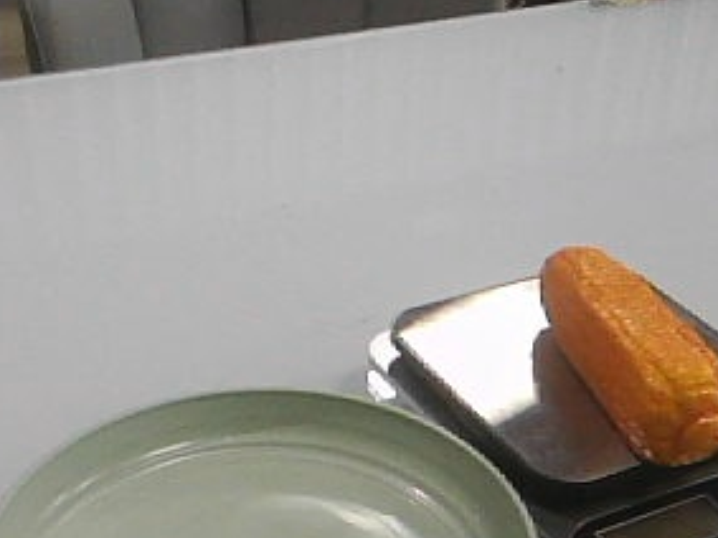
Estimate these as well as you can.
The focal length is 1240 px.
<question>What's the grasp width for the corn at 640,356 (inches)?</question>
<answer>Close to 1.7 in.</answer>
